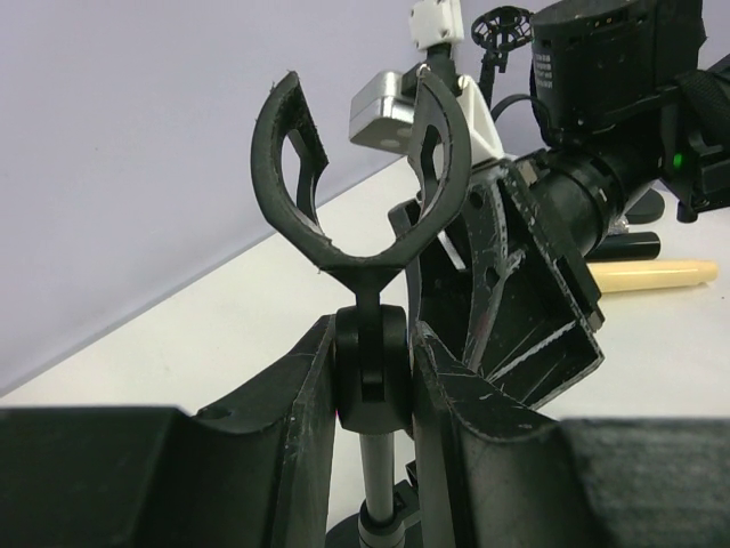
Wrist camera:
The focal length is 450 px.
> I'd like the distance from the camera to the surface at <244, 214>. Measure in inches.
25.4 inches.
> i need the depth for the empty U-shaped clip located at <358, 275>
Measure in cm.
11.0 centimeters.
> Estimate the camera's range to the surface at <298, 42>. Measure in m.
0.606 meters.
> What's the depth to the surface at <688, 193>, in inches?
9.2 inches.
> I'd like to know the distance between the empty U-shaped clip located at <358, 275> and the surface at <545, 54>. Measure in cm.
17.3 centimeters.
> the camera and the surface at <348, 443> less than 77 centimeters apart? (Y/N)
Y.
